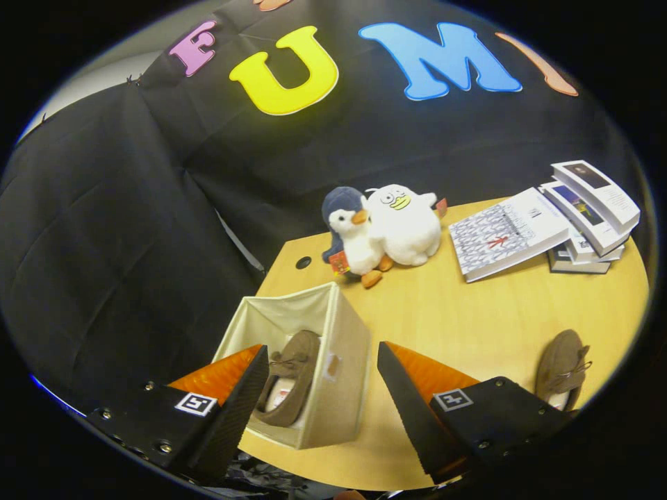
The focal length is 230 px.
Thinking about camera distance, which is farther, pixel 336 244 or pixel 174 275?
pixel 174 275

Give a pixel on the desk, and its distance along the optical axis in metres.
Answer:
(462, 326), 0.327 metres

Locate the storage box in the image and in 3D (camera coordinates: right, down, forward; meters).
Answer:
(344, 368), at (0.016, 0.177, 0.261)

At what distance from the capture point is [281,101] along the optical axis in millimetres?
499

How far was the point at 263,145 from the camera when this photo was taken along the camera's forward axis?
2.075 feet

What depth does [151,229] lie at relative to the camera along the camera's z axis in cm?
65.9

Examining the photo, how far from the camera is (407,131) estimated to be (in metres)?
0.48

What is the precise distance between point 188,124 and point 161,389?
950 millimetres

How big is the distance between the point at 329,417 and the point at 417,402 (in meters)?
0.19

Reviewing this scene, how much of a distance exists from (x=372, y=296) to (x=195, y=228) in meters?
0.78

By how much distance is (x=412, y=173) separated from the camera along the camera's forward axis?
1.853 ft

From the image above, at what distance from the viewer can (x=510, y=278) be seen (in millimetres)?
334

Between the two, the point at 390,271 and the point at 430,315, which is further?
the point at 390,271

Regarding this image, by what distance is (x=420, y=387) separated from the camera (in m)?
0.08

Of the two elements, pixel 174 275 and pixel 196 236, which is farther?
pixel 196 236

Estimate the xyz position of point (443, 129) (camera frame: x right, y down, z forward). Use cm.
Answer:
(27.3, -34.1, 43.8)

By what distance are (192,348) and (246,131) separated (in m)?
0.96

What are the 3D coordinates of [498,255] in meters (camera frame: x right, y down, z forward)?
(0.298, 0.008, 0.333)

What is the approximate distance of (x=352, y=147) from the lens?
56.6cm
